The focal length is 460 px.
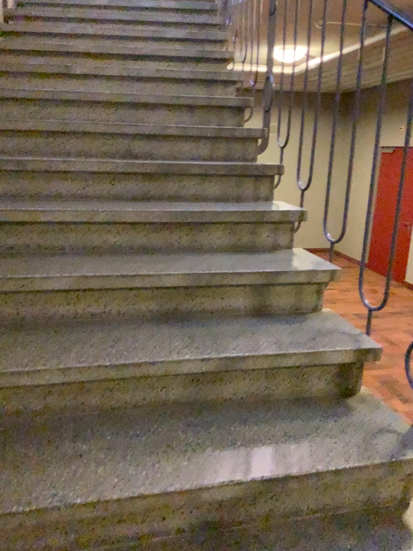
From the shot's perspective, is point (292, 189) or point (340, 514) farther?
point (292, 189)

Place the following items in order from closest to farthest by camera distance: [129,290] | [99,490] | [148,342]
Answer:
[99,490] → [148,342] → [129,290]

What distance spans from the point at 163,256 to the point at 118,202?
0.36 meters

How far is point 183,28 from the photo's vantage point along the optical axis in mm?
3346

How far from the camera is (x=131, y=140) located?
7.41ft

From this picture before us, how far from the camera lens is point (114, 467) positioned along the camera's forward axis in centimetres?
106

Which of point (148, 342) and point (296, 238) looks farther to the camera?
point (296, 238)

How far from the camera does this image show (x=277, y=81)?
221cm

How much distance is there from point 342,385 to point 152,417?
59 centimetres

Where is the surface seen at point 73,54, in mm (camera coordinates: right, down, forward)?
(-850, -1383, 2932)

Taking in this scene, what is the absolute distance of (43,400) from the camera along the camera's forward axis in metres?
1.25

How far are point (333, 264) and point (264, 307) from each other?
1.05ft

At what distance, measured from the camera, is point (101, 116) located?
2.34 metres

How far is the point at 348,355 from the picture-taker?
1354 millimetres

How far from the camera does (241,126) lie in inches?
93.5

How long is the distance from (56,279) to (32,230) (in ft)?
1.20

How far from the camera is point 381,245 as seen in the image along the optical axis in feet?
4.78

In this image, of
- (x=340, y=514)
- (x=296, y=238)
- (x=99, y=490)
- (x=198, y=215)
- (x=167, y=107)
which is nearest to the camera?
(x=99, y=490)

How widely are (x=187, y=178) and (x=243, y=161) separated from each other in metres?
0.31

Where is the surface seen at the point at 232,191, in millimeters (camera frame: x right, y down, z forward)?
(121, -352, 2066)

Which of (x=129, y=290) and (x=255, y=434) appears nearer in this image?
(x=255, y=434)

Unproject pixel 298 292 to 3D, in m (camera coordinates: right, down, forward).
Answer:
(0.34, 0.08, 1.64)

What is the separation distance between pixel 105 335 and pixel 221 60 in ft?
7.61
